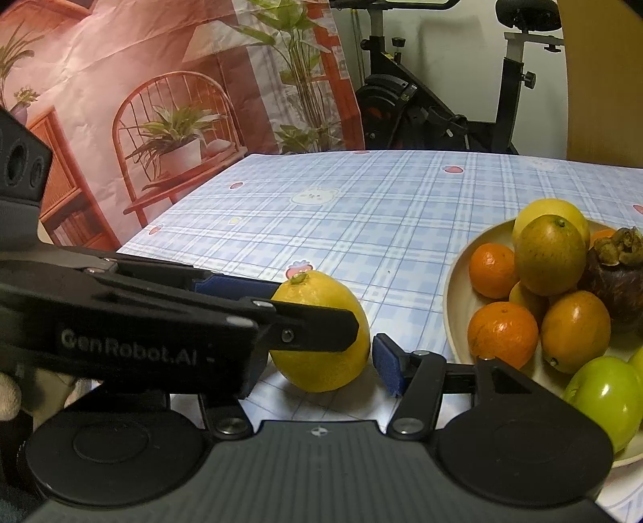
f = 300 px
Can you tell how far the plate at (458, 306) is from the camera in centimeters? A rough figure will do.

roughly 17 cm

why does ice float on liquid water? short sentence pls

Ice is less dense than liquid water.

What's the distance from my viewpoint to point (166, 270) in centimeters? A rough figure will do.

roughly 14 cm

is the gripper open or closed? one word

Open

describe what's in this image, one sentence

A black gripper reaches around a yellow fruit on a checkered tablecloth, with a dish of assorted fruit to the right and an exercise bike in the background.

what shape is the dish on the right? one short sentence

The dish is round.

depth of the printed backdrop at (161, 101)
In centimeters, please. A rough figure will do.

roughly 73 cm

